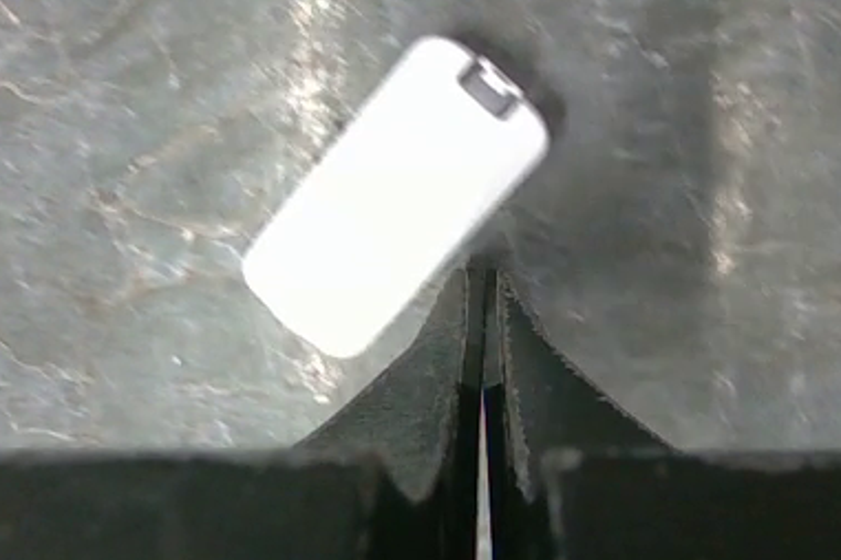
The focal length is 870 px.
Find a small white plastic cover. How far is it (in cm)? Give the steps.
Pixel: (449, 137)
Endpoints: (334, 145), (455, 254)
Size in the image = √((455 − 334)² + (254 − 145)²) = 163 px
Real size ≈ 2.8 cm
Distance = focal length × real size / size in the image = 870 × 2.8 / 163 = 14.9 cm
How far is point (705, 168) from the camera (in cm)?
14.3
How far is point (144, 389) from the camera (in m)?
0.168
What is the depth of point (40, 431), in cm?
17.3
